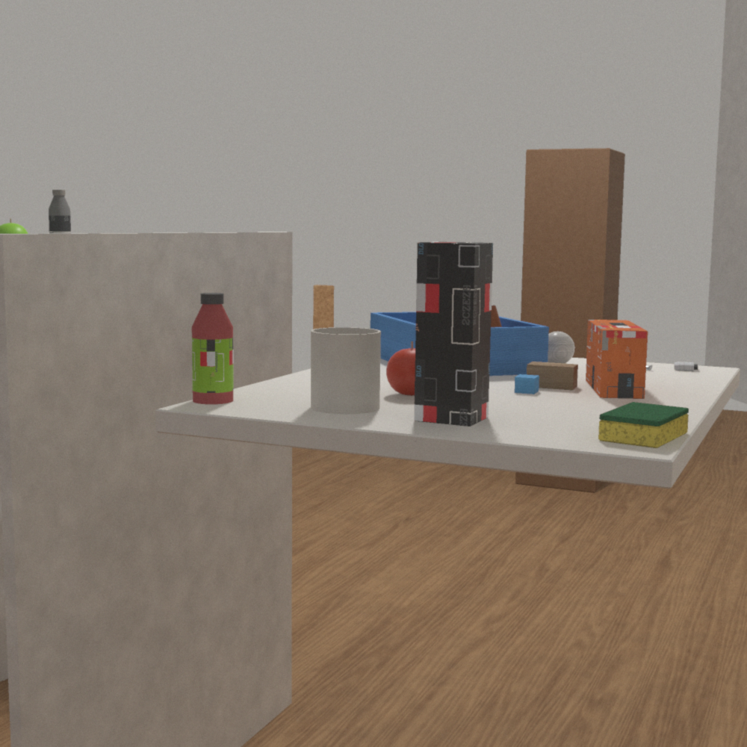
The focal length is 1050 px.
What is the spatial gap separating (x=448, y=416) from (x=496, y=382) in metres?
0.346

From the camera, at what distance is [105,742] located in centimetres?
164.1

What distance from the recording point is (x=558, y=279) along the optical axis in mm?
3947

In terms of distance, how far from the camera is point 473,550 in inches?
128.83

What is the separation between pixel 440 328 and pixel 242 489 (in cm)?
85.9

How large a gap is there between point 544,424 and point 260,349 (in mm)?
870

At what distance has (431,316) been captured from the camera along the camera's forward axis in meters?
1.229

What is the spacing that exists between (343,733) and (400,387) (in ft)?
3.212

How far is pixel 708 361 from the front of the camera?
650.1 centimetres

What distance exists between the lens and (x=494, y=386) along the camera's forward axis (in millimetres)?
1530

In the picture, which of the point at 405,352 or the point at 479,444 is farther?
the point at 405,352

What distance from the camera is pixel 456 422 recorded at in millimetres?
1232

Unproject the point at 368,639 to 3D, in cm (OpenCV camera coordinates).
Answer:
(-1.2, 65.1, 256.6)

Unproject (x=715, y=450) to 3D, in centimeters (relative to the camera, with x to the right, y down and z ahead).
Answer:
(155.8, 35.2, 477.6)

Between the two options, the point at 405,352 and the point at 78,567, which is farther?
the point at 78,567

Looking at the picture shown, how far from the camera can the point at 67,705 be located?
1550 mm

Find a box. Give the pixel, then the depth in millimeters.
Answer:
(453,332), 1220 millimeters

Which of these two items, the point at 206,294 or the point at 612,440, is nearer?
the point at 612,440

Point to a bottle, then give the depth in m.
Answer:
[212,352], 1.342 m
